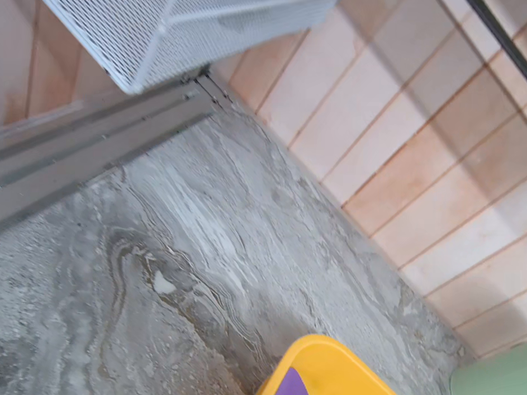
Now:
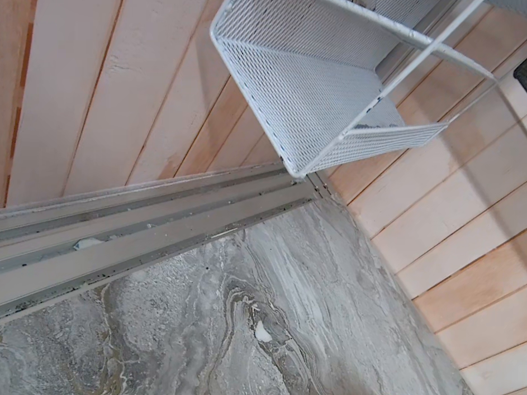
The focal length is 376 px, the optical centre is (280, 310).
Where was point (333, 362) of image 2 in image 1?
[253, 296]
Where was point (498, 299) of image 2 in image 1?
[425, 189]
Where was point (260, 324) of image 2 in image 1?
[158, 275]
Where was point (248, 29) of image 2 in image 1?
out of view
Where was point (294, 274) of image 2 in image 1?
[195, 207]
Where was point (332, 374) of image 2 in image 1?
[253, 309]
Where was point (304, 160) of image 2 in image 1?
[136, 66]
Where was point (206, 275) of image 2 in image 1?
[79, 233]
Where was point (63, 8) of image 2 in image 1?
out of view
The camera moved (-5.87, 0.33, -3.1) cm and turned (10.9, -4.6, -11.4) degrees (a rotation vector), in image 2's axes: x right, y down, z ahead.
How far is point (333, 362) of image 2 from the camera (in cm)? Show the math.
In image 1: (253, 296)
Lens distortion: small
With the camera's turn undone = (253, 296) rotated by (-10.9, 4.6, 11.4) degrees = (279, 365)
Parallax in x = 279 - 333 = -54 px
Pixels from centre = 279 - 280 = -1 px
Depth = (focal length * move right - pixels from centre * move ahead) / parallax = (376 * (-5.87) - (-1) * (-3.1)) / (-54) = (-2207.12 - 3.1) / (-54) = -2210.22 / (-54) = 40.9 cm
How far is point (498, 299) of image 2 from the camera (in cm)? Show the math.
In image 1: (425, 189)
Lens distortion: small, but non-square pixels can throw off triangulation
Depth by eye: about 55.0 cm
